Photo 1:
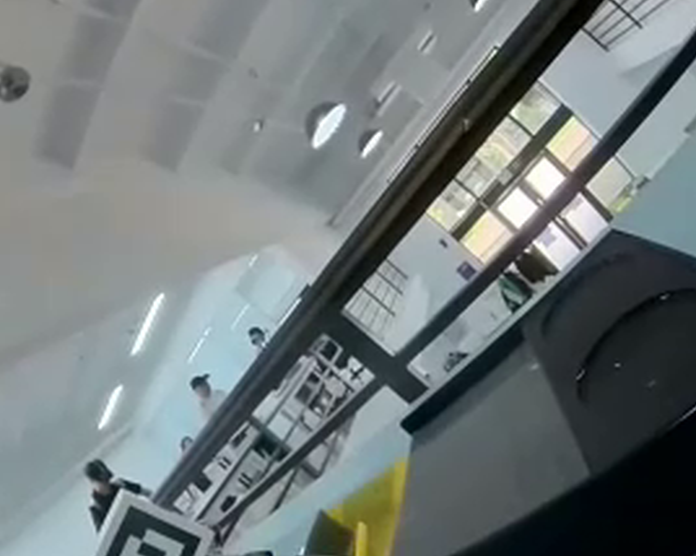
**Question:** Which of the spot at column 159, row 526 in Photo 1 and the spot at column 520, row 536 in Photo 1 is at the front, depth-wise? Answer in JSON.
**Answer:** {"answer": "spot at column 520, row 536 in Photo 1"}

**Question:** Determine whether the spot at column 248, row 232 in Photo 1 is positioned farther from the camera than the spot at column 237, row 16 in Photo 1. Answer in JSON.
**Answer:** {"answer": true}

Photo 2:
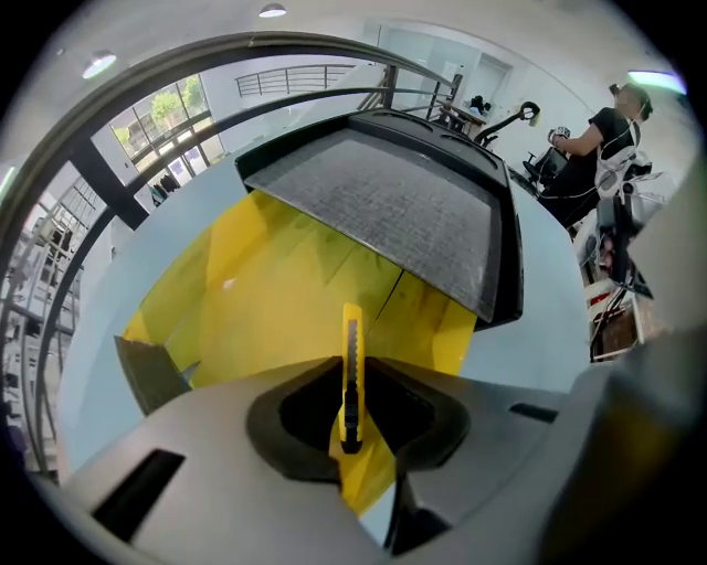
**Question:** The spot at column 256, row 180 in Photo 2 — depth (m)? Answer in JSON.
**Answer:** {"answer_m": 0.11}

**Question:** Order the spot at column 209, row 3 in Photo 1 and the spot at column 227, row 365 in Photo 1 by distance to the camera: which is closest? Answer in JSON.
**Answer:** {"answer": "spot at column 209, row 3 in Photo 1"}

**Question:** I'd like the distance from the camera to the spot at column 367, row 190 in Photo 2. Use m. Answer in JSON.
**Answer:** {"answer_m": 0.11}

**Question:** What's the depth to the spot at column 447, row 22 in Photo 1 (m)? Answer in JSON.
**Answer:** {"answer_m": 6.26}

